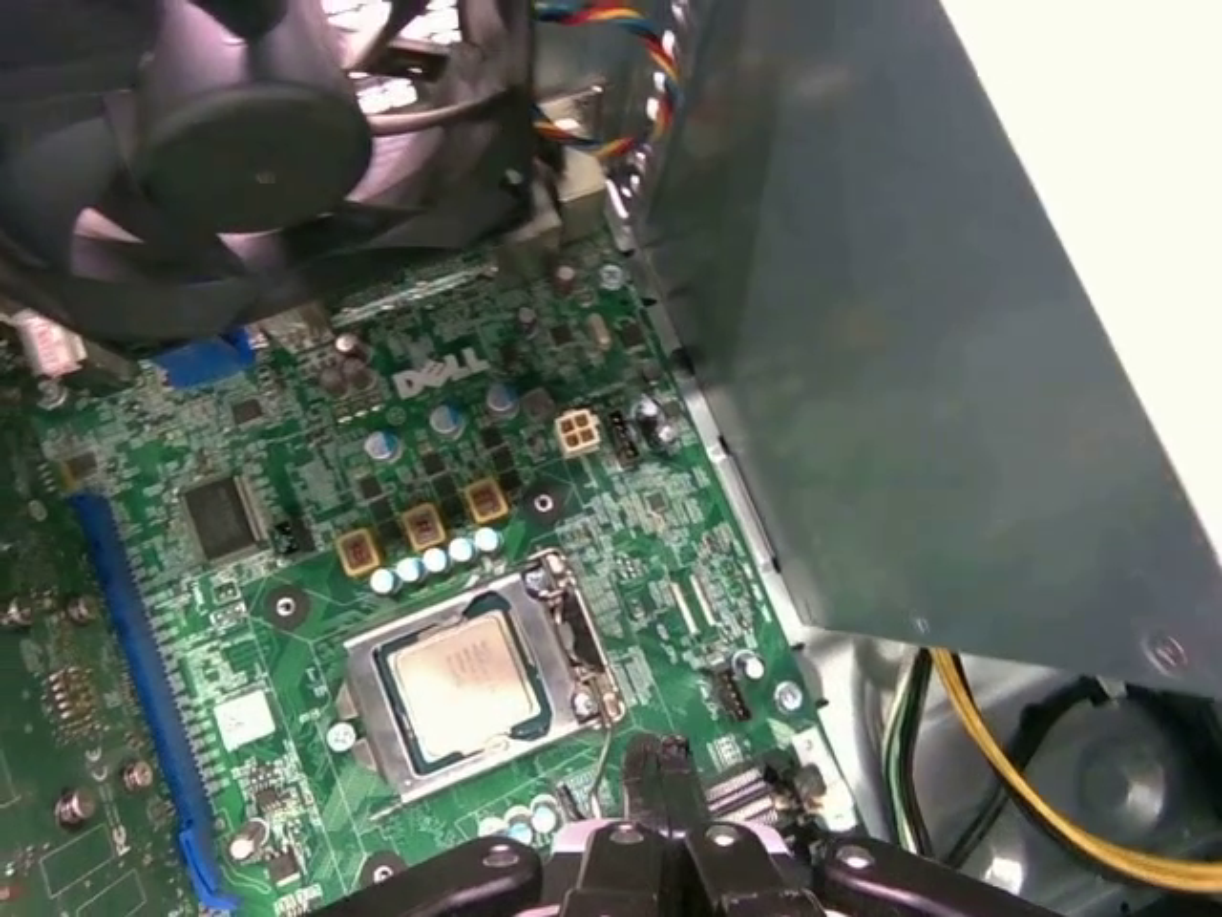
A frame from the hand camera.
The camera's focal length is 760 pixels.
**Loading items starting from the right side of the image, is the black fan @ (184, 199) loaded after or before the CPU socket @ (485, 677)?**
After

**Working right-to-left across the frame, which of the CPU socket @ (485, 677) and the black fan @ (184, 199) gets handled last, the CPU socket @ (485, 677) or the black fan @ (184, 199)?**
The black fan

**A rope from the camera is just long enough to reach the black fan @ (184, 199). Would it reach the CPU socket @ (485, 677) too?**
No

**Suppose a depth-based mist overlay is applied to the picture. Which of the black fan @ (184, 199) or the CPU socket @ (485, 677) would be hidden more by the mist?**
The CPU socket

